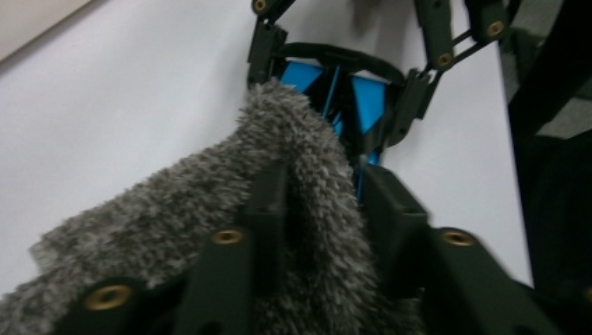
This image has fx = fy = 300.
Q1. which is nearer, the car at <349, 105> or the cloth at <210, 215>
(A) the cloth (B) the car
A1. A

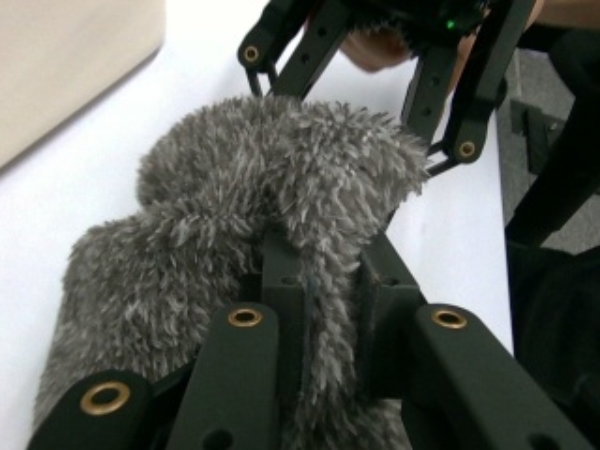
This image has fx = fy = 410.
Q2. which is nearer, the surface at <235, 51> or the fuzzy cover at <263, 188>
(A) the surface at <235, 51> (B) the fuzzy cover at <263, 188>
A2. B

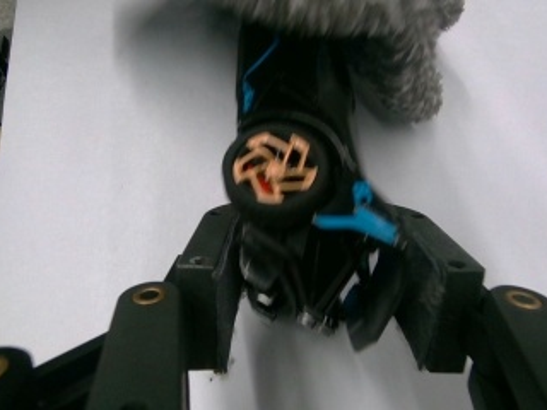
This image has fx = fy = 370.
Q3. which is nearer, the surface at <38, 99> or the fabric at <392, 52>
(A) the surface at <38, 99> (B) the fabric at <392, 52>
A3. B

